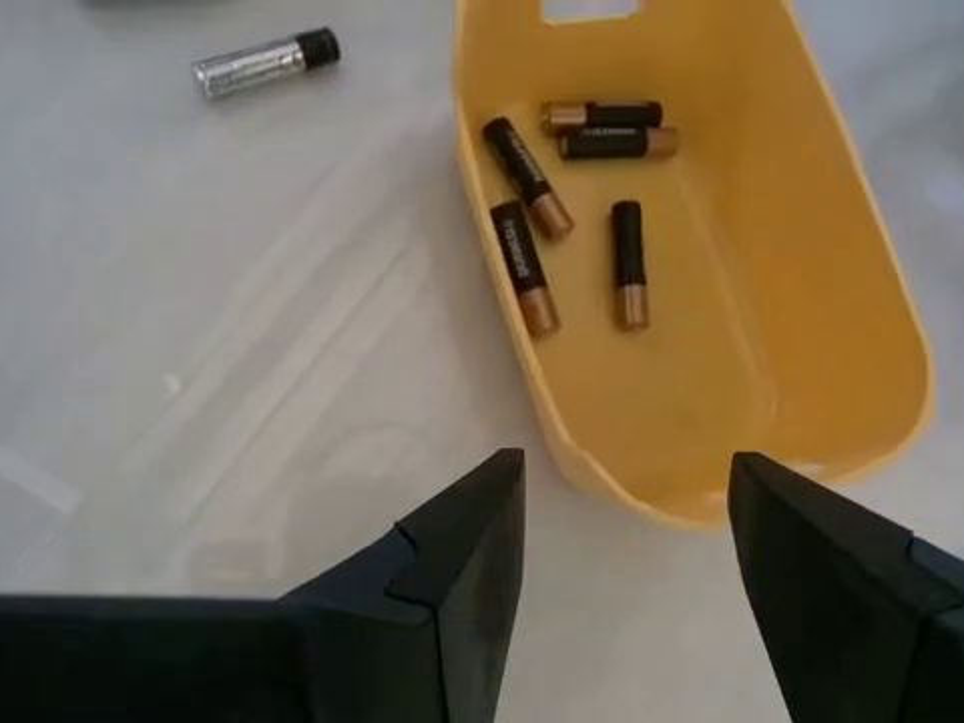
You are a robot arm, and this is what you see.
Input: The battery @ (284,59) is the destination. Which way should the yellow oblong plastic tray @ (774,368) be pushed: left or right?
Output: left
Input: Starting from the battery, which way in the image do you go to reach the yellow oblong plastic tray @ (774,368): up or down?
Output: down
